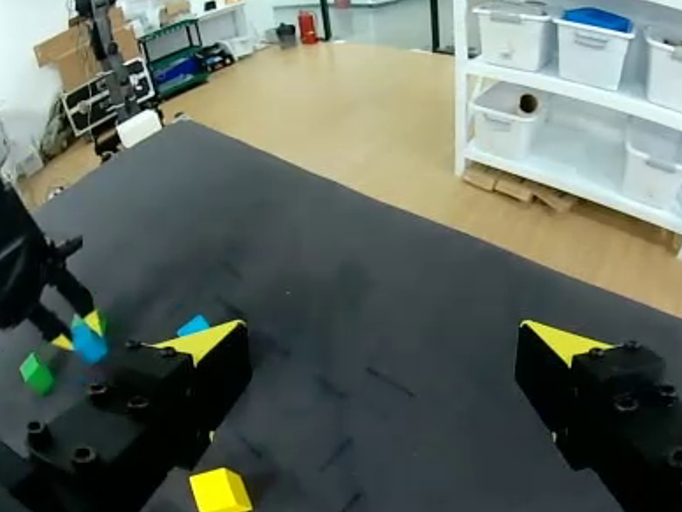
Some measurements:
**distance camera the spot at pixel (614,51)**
approximately 0.81 metres

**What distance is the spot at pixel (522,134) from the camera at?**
approximately 1.28 metres

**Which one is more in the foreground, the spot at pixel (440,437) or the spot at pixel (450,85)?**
the spot at pixel (440,437)

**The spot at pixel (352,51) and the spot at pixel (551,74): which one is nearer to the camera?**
the spot at pixel (551,74)

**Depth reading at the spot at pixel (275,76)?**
approximately 3.06 metres

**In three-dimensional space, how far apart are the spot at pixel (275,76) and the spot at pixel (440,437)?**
approximately 3.38 metres

